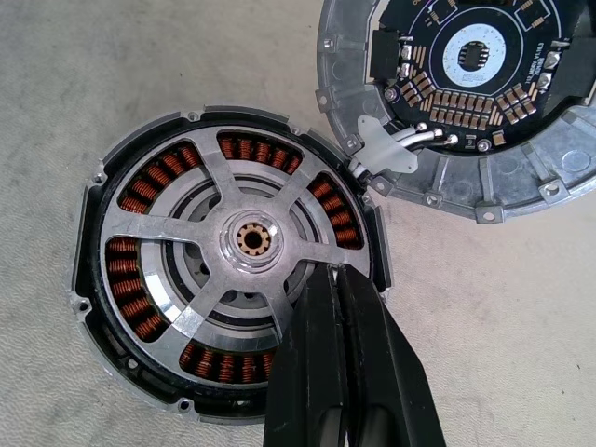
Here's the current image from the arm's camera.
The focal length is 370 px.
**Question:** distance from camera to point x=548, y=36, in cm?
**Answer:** 9.2cm

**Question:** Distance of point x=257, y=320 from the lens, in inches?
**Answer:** 4.0in

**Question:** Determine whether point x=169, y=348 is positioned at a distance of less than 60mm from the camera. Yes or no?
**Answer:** no

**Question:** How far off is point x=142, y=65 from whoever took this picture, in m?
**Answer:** 0.159m

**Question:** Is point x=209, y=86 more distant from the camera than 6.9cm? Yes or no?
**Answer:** yes

